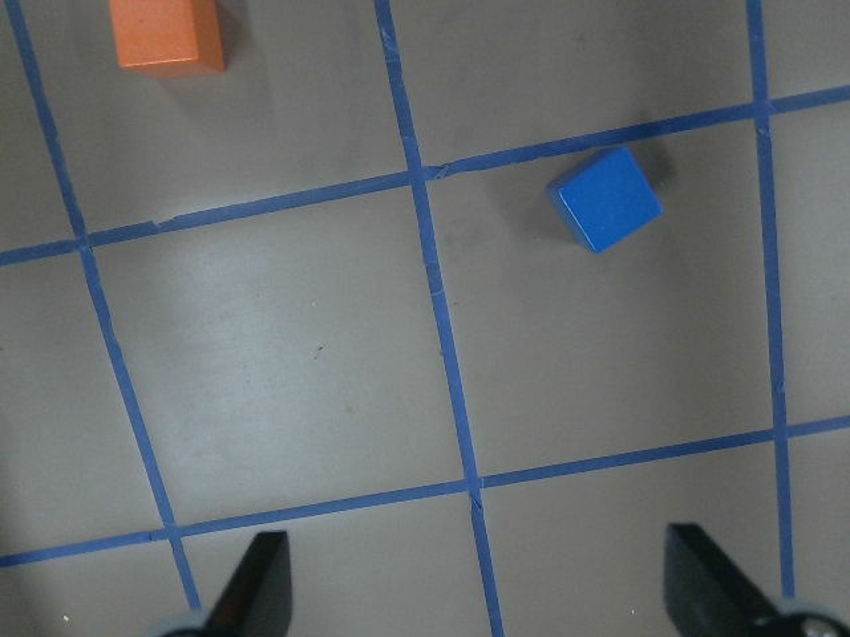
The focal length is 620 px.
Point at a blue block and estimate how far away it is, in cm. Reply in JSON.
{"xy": [603, 199], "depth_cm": 38.3}
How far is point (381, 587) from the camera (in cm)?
50.7
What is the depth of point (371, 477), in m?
0.48
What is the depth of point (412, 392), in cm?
46.8
